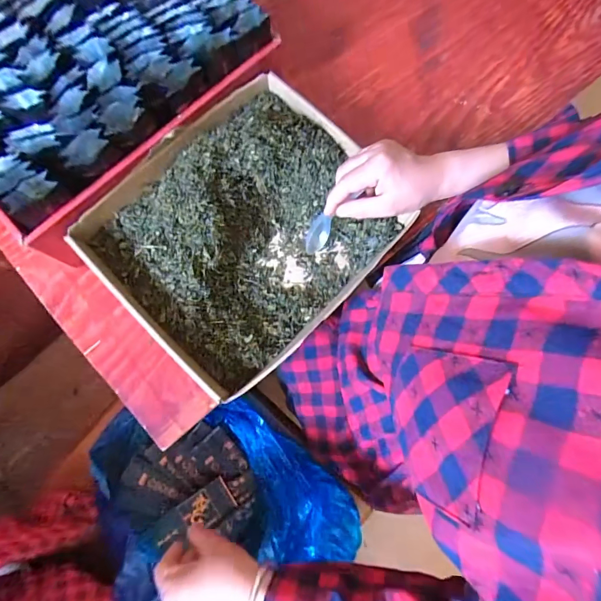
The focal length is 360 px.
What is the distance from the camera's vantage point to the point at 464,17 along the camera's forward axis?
1.927 ft

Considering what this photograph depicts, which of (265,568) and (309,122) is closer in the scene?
(265,568)

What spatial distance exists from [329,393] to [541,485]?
356 mm

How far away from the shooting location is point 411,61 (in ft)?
1.865

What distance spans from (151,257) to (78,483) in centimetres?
40.0

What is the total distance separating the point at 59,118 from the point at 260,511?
55.7cm

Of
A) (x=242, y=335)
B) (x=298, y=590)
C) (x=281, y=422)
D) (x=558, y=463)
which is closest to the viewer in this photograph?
(x=558, y=463)

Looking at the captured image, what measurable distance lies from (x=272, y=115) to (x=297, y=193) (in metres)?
0.098

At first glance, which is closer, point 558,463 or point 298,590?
point 558,463

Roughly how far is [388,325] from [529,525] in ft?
0.535

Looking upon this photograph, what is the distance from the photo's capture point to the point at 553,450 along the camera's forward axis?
159 mm

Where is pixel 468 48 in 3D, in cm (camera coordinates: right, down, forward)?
(27.2, -40.8, 57.9)

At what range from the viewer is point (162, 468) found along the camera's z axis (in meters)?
0.526

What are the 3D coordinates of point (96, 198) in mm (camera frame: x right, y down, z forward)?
(-243, -121, 425)

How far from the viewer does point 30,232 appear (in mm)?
390

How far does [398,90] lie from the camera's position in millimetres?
562

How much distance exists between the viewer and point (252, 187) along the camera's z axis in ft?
1.520

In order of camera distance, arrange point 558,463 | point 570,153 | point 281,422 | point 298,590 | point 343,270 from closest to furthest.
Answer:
point 558,463 < point 570,153 < point 298,590 < point 343,270 < point 281,422

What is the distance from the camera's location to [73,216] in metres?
0.423

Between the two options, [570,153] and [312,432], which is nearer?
[570,153]

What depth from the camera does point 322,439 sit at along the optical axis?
50.7 centimetres

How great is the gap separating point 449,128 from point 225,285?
0.416 m

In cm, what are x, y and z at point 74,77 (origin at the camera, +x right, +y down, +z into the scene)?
(-25.8, -25.5, 40.8)
